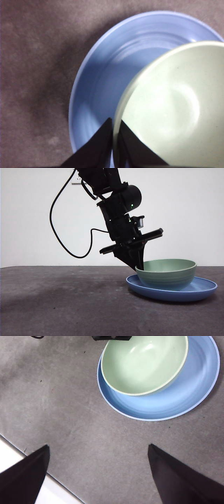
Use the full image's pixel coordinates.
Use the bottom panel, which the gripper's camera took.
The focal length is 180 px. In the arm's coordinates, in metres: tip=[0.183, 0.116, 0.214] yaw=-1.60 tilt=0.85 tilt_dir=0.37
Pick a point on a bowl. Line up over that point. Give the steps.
Bowl: pixel (143, 355)
Going straight down, the gripper lands at: (146, 469)
Offset right in the image ≈ 0.015 m
Offset up in the image ≈ 0.204 m
Image right, in the arm's axes = (cos(yaw), sin(yaw)) = (cos(-1.60), sin(-1.60)) = (-0.029, -1.000)
Image up, in the arm's axes = (-sin(yaw), cos(yaw)) = (1.000, -0.029)
Move = offset right * image right + offset up * image up = 0.015 * (-0.029, -1.000) + 0.204 * (1.000, -0.029) = (0.204, -0.021) m
New position = tip + move = (0.183, 0.116) + (0.204, -0.021) = (0.387, 0.095) m
Distance to move = sqrt(0.204^2 + (-0.021)^2) = 0.205 m
Lined up already (within 0.02 m)? 0.205 >= 0.02, so no
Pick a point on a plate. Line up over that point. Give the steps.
Plate: pixel (183, 395)
Going straight down, the gripper lands at: (146, 469)
Offset right in the image ≈ 0.072 m
Offset up in the image ≈ 0.114 m
Image right, in the arm's axes = (cos(yaw), sin(yaw)) = (cos(-1.60), sin(-1.60)) = (-0.029, -1.000)
Image up, in the arm's axes = (-sin(yaw), cos(yaw)) = (1.000, -0.029)
Move = offset right * image right + offset up * image up = 0.072 * (-0.029, -1.000) + 0.114 * (1.000, -0.029) = (0.112, -0.075) m
New position = tip + move = (0.183, 0.116) + (0.112, -0.075) = (0.295, 0.041) m
Distance to move = sqrt(0.112^2 + (-0.075)^2) = 0.135 m
Lined up already (within 0.02 m)? 0.135 >= 0.02, so no
